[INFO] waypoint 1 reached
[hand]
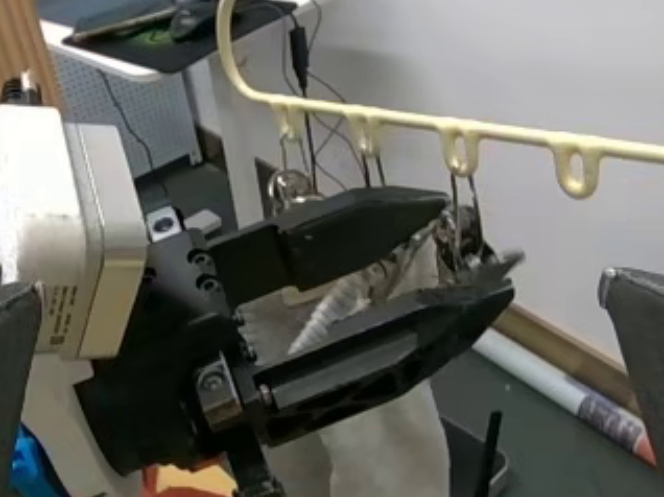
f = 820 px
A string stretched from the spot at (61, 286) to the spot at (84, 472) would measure 7.8 centimeters.
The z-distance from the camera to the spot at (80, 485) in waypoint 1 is 20.3 centimeters.
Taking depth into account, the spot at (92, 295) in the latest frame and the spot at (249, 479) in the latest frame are 6.4 centimeters apart.
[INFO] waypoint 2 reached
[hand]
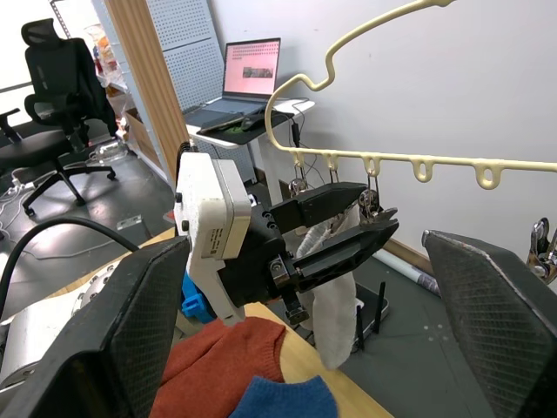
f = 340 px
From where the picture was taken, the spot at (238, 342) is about 41.5 centimeters away.
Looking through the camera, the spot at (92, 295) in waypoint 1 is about 15.0 centimeters away.
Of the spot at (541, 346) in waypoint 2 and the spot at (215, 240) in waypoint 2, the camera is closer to the spot at (541, 346) in waypoint 2.
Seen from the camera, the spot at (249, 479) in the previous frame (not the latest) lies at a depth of 18.9 centimeters.
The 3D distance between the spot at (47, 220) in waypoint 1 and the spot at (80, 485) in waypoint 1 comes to 9.3 centimeters.
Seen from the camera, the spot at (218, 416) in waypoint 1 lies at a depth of 19.4 centimeters.
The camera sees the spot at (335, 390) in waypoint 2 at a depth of 35.8 centimeters.
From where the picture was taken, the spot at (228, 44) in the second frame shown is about 134.4 centimeters away.
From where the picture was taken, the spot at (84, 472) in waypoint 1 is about 20.3 centimeters away.
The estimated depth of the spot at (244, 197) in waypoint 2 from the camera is 14.7 centimeters.
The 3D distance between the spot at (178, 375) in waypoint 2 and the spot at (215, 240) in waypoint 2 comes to 31.0 centimeters.
